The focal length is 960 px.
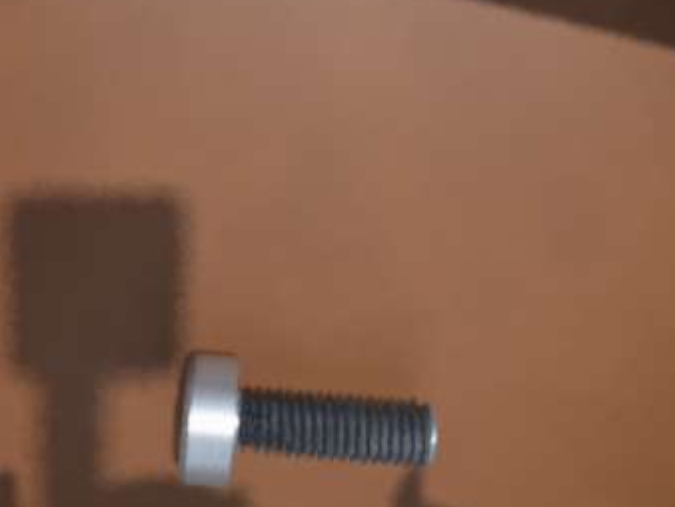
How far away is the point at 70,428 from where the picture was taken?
238mm

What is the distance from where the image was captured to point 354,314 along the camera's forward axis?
0.235 m

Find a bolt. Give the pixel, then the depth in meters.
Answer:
(290, 426), 0.220 meters

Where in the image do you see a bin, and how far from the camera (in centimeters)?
(328,222), 22.8 centimeters

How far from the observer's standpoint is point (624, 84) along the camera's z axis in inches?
8.84

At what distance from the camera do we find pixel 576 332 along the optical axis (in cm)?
24.2

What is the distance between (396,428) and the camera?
8.77 inches

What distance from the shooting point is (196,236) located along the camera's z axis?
0.227m

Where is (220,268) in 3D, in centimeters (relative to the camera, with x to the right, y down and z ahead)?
(-2.8, 0.4, 22.9)

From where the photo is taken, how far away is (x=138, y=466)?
0.242m

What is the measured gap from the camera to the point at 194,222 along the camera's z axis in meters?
0.226

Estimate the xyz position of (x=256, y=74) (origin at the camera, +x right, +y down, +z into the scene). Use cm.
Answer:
(-1.8, -4.0, 21.7)
